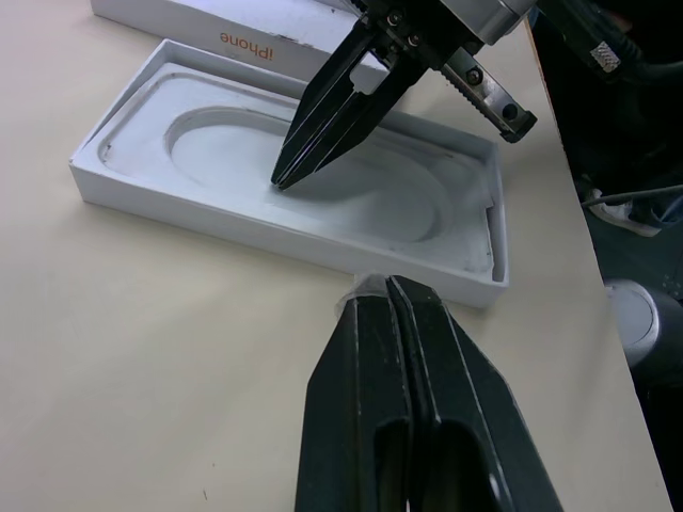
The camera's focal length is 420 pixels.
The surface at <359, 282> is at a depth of 9.9 centimeters.
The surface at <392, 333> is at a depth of 7.0 centimeters.
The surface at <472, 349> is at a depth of 6.8 centimeters.
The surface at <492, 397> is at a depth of 6.2 centimeters.
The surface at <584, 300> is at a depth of 19.4 centimeters.
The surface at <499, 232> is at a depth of 19.5 centimeters.
